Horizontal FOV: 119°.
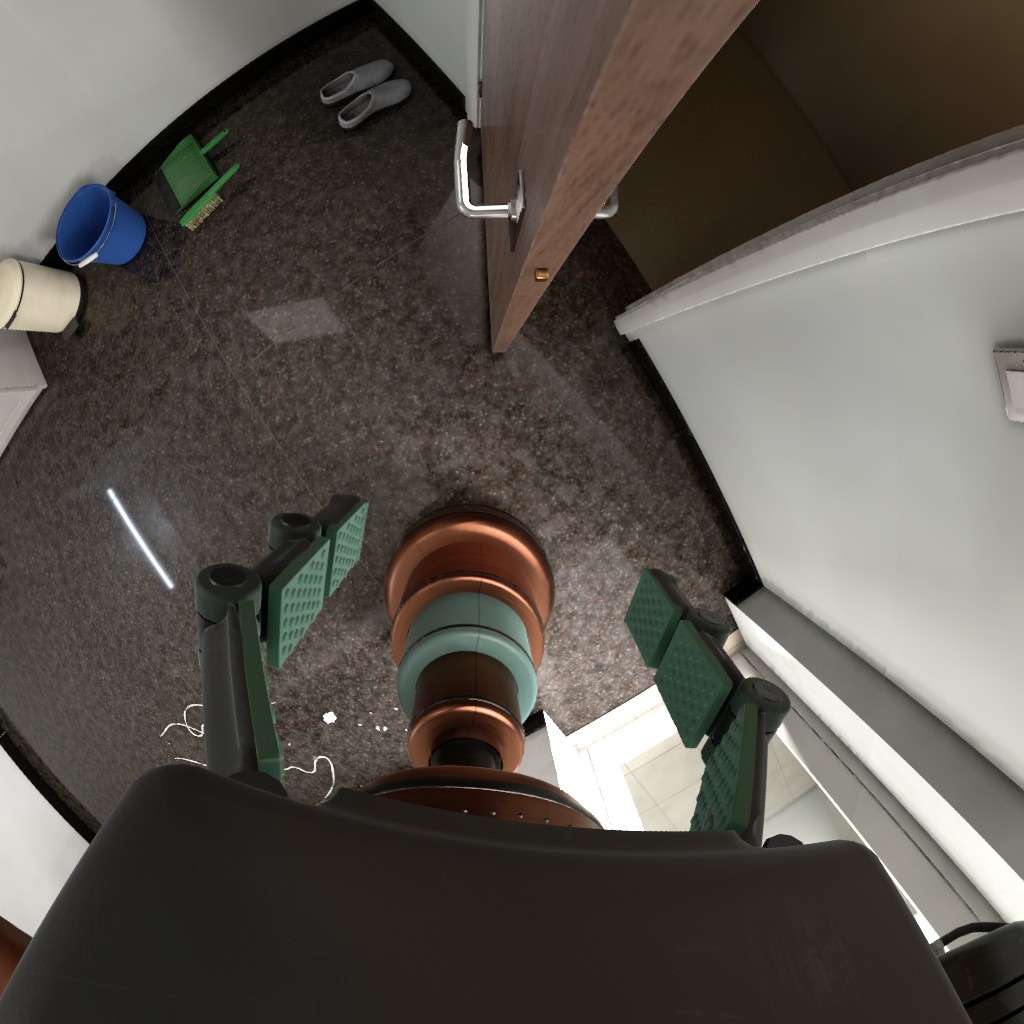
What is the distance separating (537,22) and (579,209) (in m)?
0.154

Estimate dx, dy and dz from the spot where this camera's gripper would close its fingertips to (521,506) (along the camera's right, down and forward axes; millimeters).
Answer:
(33, -41, 1391)

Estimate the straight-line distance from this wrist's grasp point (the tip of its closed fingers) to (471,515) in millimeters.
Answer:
1224

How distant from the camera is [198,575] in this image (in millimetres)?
94

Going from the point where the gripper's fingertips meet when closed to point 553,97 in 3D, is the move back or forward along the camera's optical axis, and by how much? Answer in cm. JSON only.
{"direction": "forward", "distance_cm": 5.0}

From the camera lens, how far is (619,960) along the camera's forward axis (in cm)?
2.9

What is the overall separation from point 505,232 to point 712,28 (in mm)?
592

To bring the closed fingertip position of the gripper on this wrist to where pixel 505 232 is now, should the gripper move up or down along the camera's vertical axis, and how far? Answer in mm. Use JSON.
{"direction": "up", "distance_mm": 428}

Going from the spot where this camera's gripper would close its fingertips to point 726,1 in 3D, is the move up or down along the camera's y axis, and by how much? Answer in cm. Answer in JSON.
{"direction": "up", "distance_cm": 18.4}

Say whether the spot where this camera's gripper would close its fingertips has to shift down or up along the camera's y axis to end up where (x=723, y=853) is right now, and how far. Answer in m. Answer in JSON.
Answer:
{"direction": "down", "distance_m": 0.017}

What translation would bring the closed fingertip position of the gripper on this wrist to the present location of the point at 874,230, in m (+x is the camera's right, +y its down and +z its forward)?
(0.412, -0.341, 0.215)

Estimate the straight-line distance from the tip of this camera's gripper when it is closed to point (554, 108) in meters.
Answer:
0.268

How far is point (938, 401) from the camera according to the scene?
1.482 feet

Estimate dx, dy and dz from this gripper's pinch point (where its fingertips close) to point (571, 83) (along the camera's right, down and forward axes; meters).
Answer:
(0.033, -0.235, 0.008)

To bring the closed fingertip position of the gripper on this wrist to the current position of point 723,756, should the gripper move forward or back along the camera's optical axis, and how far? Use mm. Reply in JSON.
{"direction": "back", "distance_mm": 70}

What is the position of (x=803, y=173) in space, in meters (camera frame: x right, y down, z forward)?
(1.115, -1.295, 1.335)

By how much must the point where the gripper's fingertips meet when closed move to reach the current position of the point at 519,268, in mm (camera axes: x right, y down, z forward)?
(11, -288, 321)

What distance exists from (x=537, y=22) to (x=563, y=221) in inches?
6.39

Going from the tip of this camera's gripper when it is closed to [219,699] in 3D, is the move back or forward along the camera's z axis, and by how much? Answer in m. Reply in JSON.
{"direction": "back", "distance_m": 0.096}

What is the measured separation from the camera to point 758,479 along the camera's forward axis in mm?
1171
